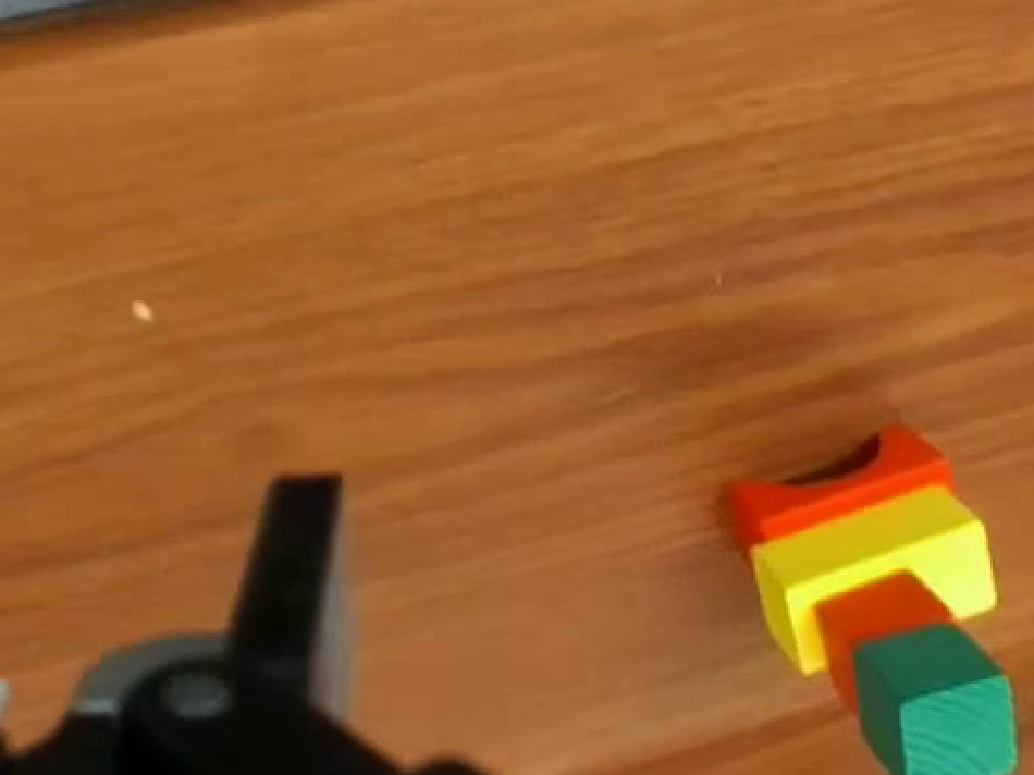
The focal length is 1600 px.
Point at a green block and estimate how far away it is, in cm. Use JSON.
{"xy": [937, 710], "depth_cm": 41.3}
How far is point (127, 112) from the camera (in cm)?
44.0
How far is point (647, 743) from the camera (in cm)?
54.2
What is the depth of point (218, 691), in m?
0.114
